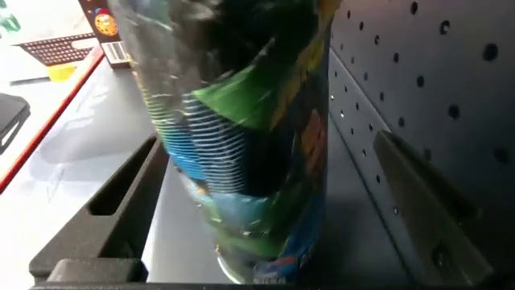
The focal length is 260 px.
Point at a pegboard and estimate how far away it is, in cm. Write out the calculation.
Pixel: (54, 51)
Endpoints: (56, 37), (60, 64)
Size in the image = √((60 − 56)² + (64 − 37)²) = 27 px
True size ≈ 6.8 cm
Distance from the camera = focal length × true size / size in the image = 260 × 6.8 / 27 = 65.5 cm
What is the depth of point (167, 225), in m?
0.199
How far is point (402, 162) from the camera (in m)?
0.098
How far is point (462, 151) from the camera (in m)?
0.119
